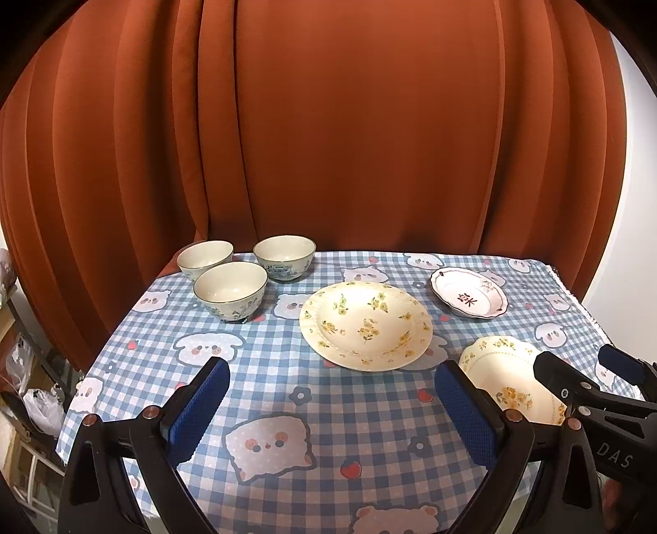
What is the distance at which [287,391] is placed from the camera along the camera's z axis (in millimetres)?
306

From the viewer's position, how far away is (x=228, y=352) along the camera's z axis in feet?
1.16

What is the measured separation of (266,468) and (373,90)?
646 millimetres

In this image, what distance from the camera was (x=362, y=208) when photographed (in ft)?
1.86

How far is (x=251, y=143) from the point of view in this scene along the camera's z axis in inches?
17.92

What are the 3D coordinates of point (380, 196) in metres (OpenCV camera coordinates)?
(0.113, -0.209, 0.549)

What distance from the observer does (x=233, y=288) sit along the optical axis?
43.1 cm

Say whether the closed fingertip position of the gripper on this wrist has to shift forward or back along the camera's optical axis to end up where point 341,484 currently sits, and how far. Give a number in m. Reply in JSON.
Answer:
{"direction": "forward", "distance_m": 0.076}

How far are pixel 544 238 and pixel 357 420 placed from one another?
837 millimetres

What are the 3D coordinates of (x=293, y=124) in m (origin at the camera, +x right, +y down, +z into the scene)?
(-0.077, -0.335, 0.439)

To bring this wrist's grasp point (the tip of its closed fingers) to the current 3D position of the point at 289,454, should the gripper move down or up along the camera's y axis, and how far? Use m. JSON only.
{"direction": "down", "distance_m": 0.151}

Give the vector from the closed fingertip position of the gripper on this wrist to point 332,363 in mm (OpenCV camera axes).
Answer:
(3, 74, 218)

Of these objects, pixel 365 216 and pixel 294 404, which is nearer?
pixel 294 404

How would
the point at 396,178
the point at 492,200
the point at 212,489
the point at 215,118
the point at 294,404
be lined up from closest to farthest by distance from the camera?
the point at 212,489
the point at 294,404
the point at 215,118
the point at 396,178
the point at 492,200

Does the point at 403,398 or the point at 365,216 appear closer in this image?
the point at 403,398

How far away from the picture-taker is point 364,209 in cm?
56.9

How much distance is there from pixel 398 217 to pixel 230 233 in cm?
41.2

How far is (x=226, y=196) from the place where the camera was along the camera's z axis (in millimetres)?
508

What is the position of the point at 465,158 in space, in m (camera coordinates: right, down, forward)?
(0.314, -0.301, 0.477)

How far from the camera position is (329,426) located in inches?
10.48

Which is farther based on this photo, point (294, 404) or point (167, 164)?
point (167, 164)

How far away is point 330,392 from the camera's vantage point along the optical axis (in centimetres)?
30.8

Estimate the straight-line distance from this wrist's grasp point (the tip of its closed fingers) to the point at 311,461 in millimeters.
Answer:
185

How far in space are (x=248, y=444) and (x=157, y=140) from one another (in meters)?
0.66

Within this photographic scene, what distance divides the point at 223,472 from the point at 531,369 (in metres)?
0.46

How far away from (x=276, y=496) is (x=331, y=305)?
307 mm

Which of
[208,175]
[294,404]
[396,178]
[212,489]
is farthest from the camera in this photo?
[396,178]
